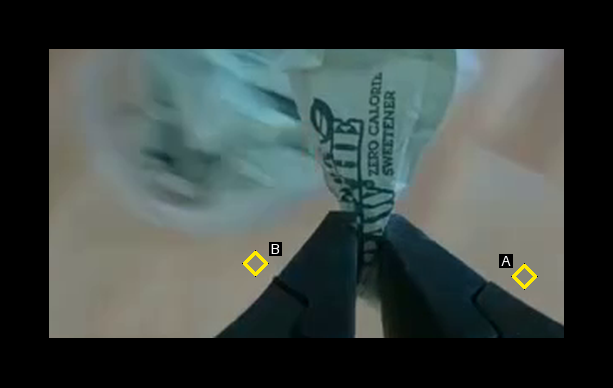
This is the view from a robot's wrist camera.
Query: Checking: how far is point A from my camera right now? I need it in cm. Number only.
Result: 21.3
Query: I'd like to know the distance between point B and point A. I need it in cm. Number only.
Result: 10.4
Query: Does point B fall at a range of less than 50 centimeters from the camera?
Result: Yes.
